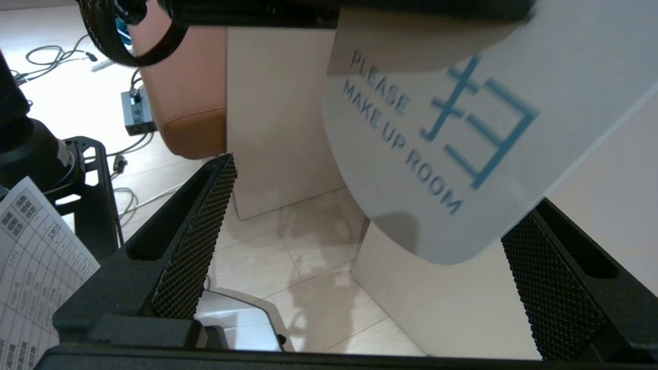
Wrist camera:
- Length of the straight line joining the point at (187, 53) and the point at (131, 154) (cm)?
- Around 54.2 centimeters.
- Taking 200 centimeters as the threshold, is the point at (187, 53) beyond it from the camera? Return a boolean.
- False
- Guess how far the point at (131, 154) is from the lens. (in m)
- Around 1.223 meters.
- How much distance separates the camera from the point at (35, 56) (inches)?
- Around 60.4 inches.
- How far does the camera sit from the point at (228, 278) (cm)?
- Around 95.7 centimeters.
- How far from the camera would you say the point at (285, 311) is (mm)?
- Around 899 millimeters.
